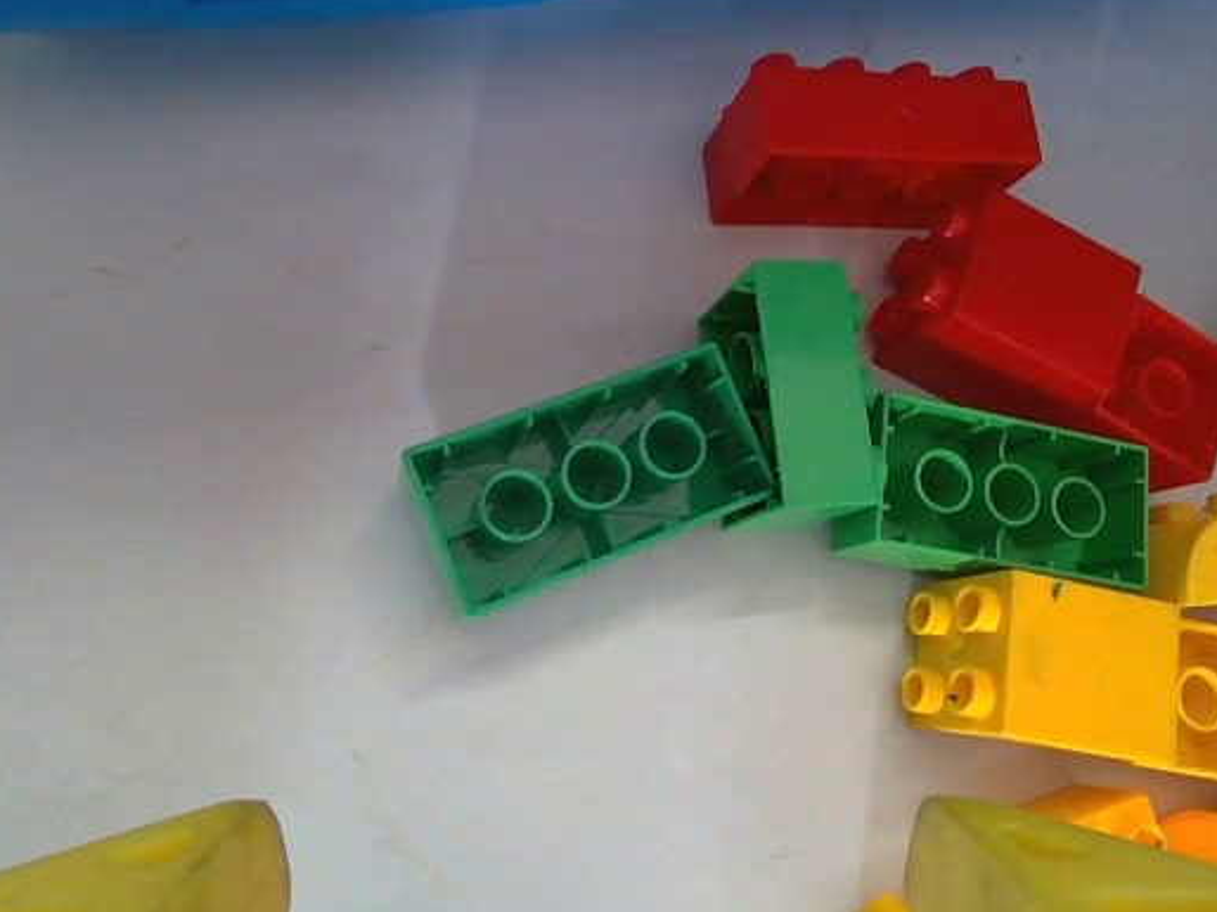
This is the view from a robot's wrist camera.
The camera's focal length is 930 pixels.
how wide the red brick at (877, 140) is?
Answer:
It measures about 3.5 centimetres.
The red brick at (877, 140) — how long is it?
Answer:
Roughly 6.9 centimetres at its longest.
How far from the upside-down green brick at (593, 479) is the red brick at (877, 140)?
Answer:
About 9.0 centimetres, straight-line.
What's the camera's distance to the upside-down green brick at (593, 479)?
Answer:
Its depth is about 17.5 centimetres.
